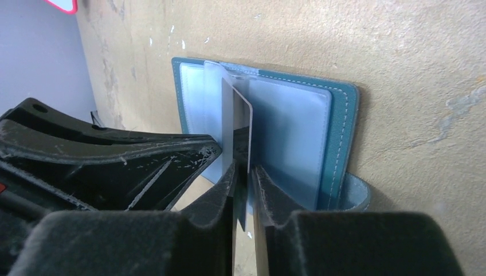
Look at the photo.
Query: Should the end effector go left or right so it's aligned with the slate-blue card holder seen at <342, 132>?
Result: right
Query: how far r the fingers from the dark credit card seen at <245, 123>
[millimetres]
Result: 26
